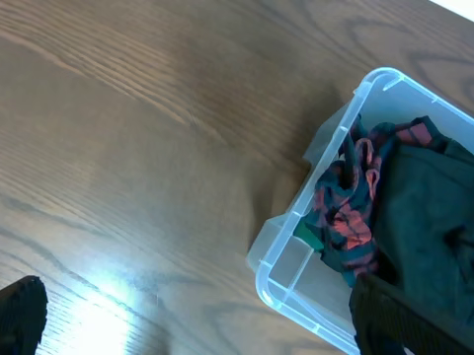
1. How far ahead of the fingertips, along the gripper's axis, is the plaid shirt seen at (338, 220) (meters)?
0.205 m
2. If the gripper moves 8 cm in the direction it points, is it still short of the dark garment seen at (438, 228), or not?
Yes
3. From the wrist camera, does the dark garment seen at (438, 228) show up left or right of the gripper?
Right
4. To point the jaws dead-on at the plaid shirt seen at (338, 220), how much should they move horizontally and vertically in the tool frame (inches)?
Right 6.0 in, down 4.4 in
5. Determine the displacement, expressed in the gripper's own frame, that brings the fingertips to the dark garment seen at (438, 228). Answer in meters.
Right 0.237 m, down 0.104 m, forward 0.181 m
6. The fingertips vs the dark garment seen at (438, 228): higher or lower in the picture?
Lower
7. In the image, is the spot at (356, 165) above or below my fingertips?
Above
